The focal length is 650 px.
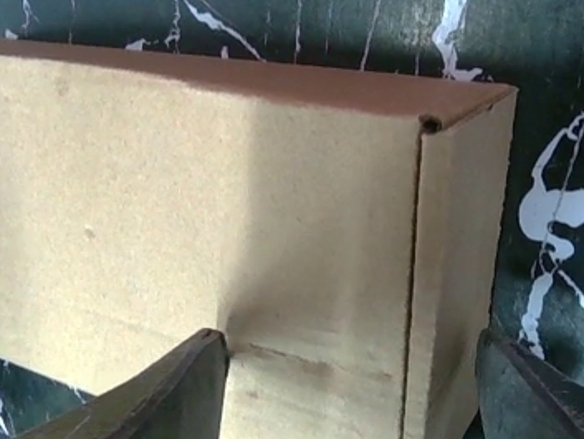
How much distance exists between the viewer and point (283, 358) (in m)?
0.144

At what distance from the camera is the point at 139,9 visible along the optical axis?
201mm

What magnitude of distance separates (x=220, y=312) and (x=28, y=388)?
0.644 ft

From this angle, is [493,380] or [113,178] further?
[113,178]

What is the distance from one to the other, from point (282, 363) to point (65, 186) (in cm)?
7.0

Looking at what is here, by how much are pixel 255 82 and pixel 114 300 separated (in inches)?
2.67

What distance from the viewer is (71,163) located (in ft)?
0.530

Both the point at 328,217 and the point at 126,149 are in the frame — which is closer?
the point at 328,217

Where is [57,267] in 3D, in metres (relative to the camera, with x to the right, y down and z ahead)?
(-0.062, 0.013, 0.177)

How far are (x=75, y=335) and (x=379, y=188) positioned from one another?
10.5 centimetres

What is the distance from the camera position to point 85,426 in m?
0.092

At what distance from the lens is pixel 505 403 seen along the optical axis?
0.387 feet

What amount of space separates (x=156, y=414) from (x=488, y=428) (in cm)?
7.2

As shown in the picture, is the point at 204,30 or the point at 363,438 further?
the point at 204,30

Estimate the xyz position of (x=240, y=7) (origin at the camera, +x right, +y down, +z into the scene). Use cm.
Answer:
(-1.3, -5.7, 18.3)

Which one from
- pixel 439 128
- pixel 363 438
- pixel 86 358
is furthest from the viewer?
pixel 86 358

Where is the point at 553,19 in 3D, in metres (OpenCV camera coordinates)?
(0.058, -0.044, 0.141)

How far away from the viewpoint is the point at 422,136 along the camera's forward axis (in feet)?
0.371

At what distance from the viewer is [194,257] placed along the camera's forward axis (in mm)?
149

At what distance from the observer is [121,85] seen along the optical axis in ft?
0.479

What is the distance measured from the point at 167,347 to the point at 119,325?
0.016 metres

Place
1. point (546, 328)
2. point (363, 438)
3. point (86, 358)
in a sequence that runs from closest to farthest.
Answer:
point (363, 438) → point (546, 328) → point (86, 358)

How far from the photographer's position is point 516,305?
6.51 inches
